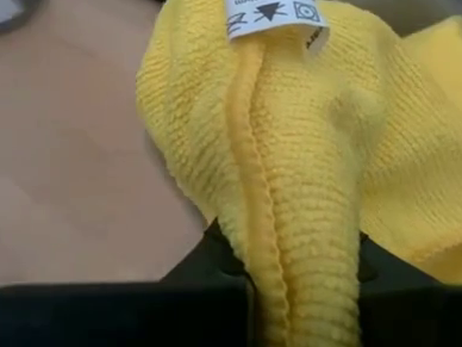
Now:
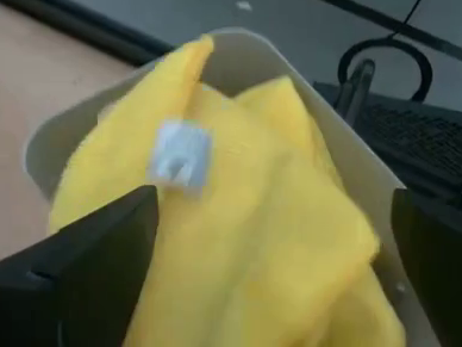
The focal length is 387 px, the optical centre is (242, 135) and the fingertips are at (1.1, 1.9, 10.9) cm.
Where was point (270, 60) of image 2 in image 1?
[430, 7]
